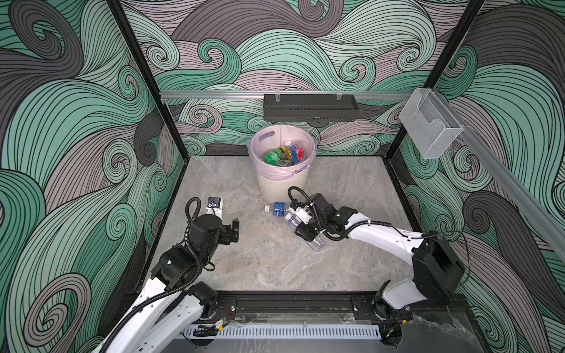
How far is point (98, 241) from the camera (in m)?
0.676
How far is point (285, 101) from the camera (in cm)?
97.0
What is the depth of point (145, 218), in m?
0.911
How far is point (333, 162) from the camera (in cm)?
120.5
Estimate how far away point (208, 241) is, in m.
0.515
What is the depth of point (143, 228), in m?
0.896
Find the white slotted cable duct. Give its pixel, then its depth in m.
(350, 331), 0.709 m
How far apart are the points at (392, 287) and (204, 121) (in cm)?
104.0
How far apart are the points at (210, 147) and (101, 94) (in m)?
0.577
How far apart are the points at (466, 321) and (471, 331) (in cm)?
2.5
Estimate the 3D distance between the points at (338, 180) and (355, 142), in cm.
25.7
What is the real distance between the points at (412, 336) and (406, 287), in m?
0.322
